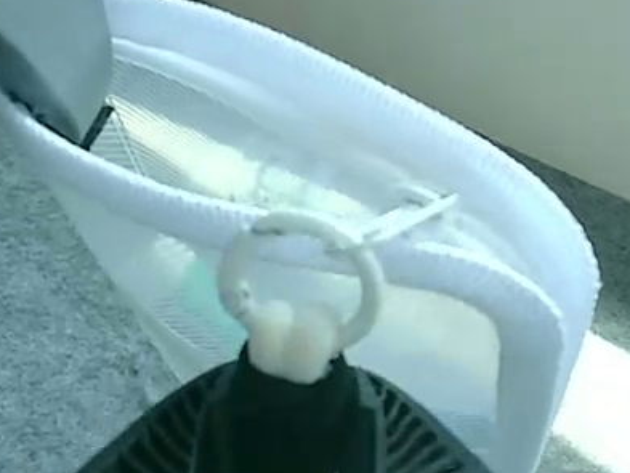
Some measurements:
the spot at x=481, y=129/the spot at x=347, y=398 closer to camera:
the spot at x=347, y=398
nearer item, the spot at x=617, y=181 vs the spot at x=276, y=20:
the spot at x=617, y=181
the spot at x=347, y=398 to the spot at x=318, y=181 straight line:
44mm
